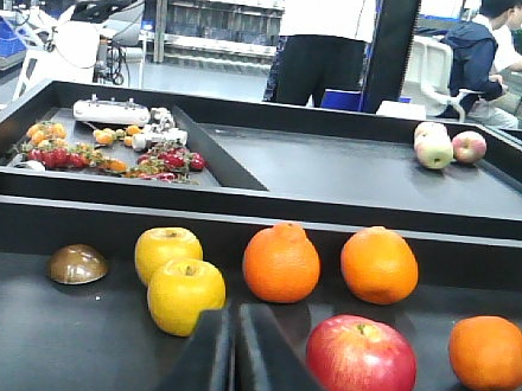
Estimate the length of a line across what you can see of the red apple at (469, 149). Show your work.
Real span ≈ 8.0 cm
Opposite edges: (469, 130), (469, 162)
Span in the image = 162 - 130 = 32 px
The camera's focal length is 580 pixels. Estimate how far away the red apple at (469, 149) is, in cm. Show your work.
Distance from the camera = focal length × real span / span in the image = 580 × 8.0 / 32 = 145.0 cm
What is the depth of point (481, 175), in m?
1.405
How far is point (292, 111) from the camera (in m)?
1.559
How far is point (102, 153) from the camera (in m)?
1.127
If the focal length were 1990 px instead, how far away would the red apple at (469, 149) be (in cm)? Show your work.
Distance from the camera = focal length × real span / span in the image = 1990 × 8.0 / 32 = 497.5 cm
